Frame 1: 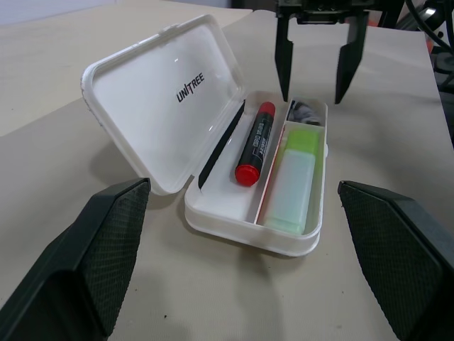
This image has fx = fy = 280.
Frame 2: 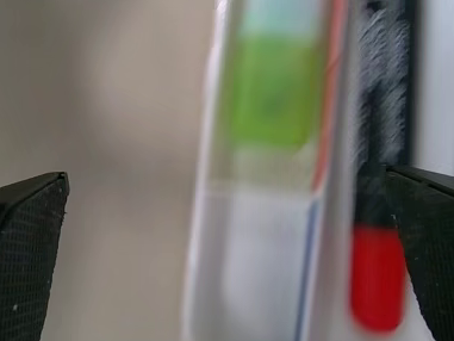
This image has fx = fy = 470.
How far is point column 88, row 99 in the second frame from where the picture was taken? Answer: 17.9 centimeters
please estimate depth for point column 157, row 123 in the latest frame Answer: 17.8 centimeters
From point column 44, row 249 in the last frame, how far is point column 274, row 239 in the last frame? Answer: 10.3 centimeters
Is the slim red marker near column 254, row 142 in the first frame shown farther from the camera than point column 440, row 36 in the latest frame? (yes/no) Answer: yes
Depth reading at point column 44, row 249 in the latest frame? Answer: 8.6 centimeters
